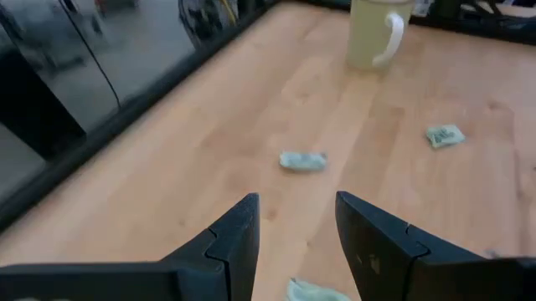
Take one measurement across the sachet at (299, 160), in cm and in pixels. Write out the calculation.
Real span ~ 6.0 cm
Opposite edges: (279, 160), (326, 162)
Span in pixels = sqrt((326 - 279)**2 + (162 - 160)**2) = 47 px
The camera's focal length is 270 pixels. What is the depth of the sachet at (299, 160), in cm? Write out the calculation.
Depth = focal length * real span / span in pixels = 270 * 6.0 / 47 = 34.5 cm
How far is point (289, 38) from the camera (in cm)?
55.7
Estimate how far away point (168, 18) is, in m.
2.719
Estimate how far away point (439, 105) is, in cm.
41.0
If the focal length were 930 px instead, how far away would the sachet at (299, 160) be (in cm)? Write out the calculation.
Depth = focal length * real span / span in pixels = 930 * 6.0 / 47 = 118.7 cm
